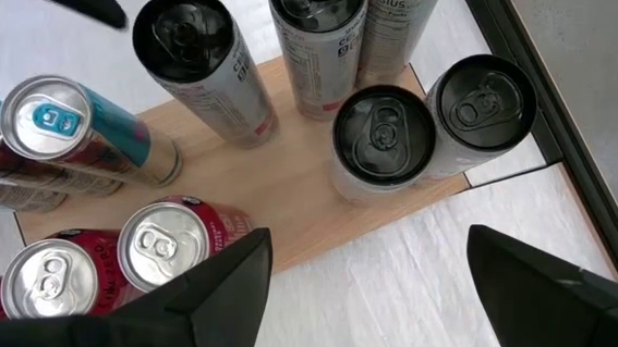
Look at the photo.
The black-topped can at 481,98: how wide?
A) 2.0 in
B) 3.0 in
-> A) 2.0 in
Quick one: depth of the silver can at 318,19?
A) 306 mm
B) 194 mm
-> B) 194 mm
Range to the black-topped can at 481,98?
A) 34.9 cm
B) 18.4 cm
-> B) 18.4 cm
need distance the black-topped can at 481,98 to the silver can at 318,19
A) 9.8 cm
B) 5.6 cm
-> A) 9.8 cm
